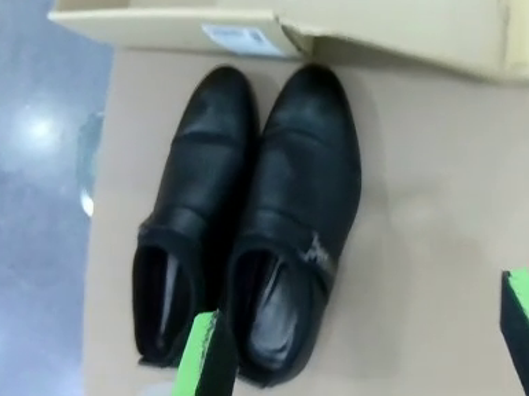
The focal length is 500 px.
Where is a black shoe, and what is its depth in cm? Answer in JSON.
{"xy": [304, 195], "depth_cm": 39.0}
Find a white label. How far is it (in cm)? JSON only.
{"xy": [243, 40], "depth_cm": 40.1}
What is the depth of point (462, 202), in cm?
41.8
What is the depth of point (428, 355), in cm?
42.2
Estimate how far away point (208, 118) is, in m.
0.43
